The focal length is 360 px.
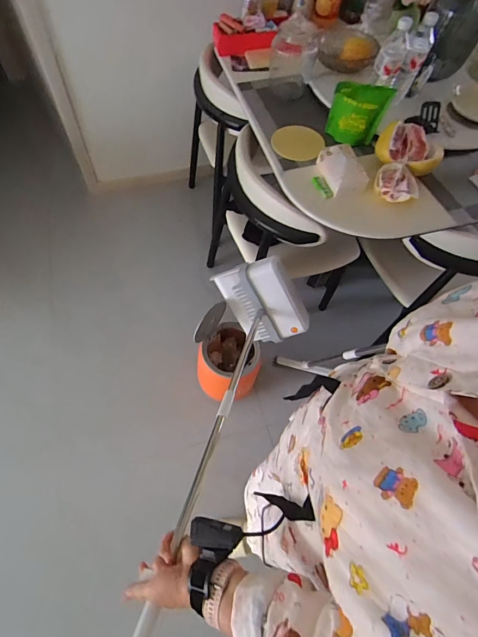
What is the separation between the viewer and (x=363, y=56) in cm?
118.0

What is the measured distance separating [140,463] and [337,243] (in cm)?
108.7

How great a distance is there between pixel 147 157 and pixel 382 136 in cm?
138.1

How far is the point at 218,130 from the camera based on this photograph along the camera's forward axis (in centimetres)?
135.8

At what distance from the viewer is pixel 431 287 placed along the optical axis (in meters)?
1.14

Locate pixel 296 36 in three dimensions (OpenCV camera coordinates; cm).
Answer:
(16.9, -85.8, 105.3)

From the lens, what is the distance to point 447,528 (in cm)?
22.3

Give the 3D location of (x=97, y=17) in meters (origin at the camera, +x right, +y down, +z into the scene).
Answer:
(-0.568, -1.202, 1.319)

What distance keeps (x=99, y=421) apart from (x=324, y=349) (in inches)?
39.63

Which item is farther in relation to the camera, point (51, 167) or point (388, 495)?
point (51, 167)

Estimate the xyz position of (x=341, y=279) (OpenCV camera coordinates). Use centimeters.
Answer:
(48.9, -19.7, 177.6)

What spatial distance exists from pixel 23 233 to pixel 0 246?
19.1cm

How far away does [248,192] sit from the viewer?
3.500 feet

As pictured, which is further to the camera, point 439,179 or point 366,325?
point 366,325

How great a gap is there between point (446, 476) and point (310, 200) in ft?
2.74

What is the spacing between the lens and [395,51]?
39.33 inches

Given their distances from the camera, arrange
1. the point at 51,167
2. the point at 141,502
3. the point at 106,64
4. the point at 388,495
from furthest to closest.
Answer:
the point at 51,167
the point at 106,64
the point at 141,502
the point at 388,495

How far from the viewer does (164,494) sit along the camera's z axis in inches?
51.88

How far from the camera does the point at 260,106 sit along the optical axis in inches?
43.84

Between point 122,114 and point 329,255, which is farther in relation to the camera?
point 122,114

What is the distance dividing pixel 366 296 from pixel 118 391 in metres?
1.19

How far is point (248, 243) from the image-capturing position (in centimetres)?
130.8

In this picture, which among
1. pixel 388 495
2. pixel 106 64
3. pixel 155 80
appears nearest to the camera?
pixel 388 495
